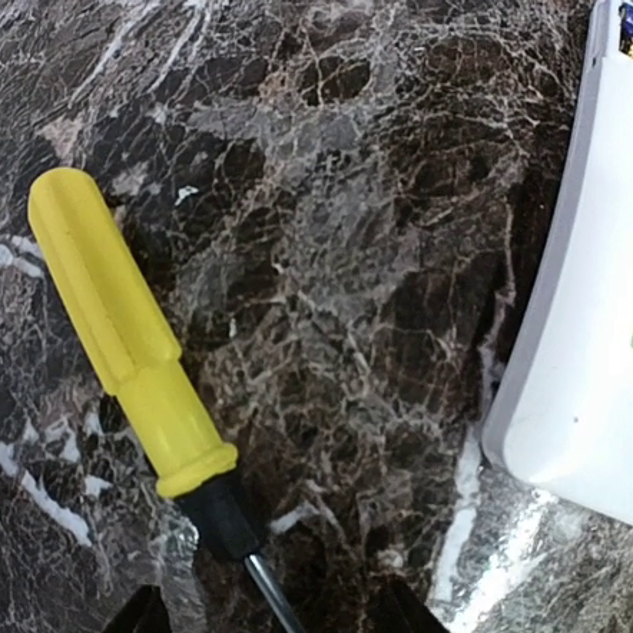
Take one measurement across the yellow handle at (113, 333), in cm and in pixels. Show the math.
Physical size ≈ 1.8 cm
Edges: (85, 349), (159, 310)
Size in the image = √((159 − 85)² + (349 − 310)²) = 84 px
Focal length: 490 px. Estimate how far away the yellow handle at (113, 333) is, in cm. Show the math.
Depth = focal length × physical size / size in the image = 490 × 1.8 / 84 = 10.5 cm
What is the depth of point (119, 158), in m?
0.119
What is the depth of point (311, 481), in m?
0.108
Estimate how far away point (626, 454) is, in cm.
8.0
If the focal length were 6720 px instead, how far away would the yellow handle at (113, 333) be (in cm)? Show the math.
Depth = focal length × physical size / size in the image = 6720 × 1.8 / 84 = 144.0 cm
